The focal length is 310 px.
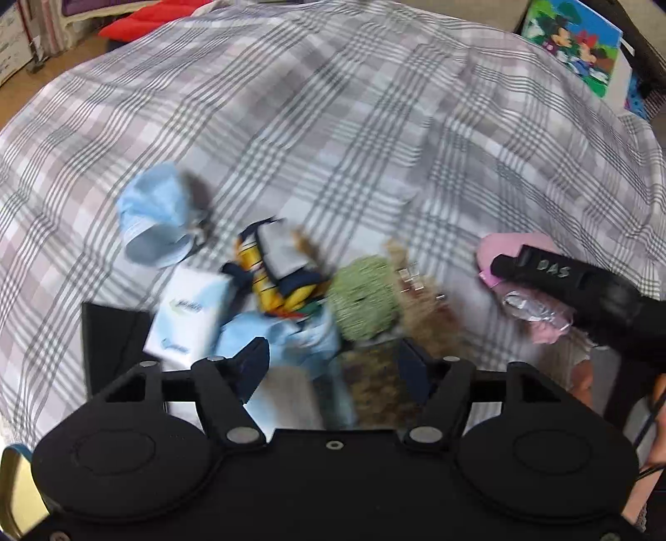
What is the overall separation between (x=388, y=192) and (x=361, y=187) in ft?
0.090

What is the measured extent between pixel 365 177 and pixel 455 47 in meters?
0.386

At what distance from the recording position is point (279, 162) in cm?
29.8

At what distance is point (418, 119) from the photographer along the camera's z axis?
369mm

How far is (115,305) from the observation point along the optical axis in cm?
22.3

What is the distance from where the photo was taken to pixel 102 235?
0.757ft

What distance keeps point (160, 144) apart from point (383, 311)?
0.879ft

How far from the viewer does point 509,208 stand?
12.94 inches

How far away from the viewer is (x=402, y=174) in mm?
310

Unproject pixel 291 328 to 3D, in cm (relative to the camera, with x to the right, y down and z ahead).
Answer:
(-2.7, 3.5, 18.6)

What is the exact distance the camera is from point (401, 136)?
0.342 metres

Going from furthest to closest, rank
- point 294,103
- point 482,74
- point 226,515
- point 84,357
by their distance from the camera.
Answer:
point 482,74
point 294,103
point 84,357
point 226,515

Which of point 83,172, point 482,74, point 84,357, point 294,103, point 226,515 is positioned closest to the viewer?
point 226,515

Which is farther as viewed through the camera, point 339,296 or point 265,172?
point 265,172

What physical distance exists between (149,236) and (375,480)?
232 millimetres

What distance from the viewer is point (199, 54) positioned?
31.3 cm

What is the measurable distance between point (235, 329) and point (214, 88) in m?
0.267

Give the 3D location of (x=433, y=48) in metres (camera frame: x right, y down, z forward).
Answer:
(0.151, -0.346, 0.375)

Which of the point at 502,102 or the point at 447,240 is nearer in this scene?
the point at 447,240

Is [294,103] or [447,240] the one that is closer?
[447,240]

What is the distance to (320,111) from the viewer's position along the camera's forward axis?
34.0 centimetres

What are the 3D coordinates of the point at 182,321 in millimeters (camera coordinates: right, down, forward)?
(-108, 35, 198)

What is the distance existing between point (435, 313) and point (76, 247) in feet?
1.074
